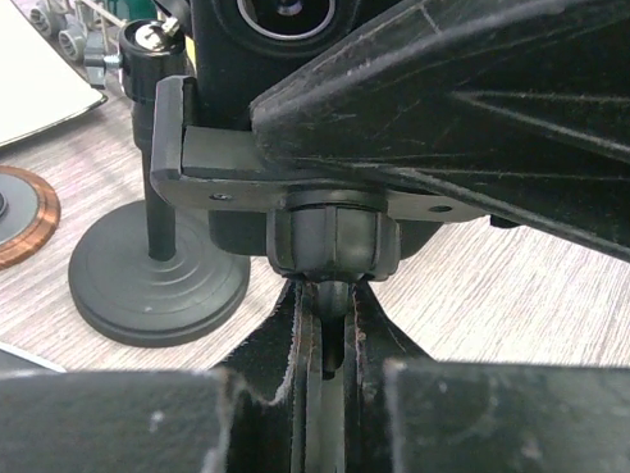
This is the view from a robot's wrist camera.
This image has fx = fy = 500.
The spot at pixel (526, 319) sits 36.0 centimetres from the camera.
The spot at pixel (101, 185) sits 37.9 centimetres from the camera.
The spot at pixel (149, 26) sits 20.5 centimetres from the camera.
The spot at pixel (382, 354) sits 8.8 centimetres from the camera.
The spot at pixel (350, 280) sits 11.0 centimetres from the camera.
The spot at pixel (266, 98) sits 8.6 centimetres from the camera.
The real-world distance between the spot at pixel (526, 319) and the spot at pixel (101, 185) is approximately 32.8 centimetres.
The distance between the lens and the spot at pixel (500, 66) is 5.9 centimetres.
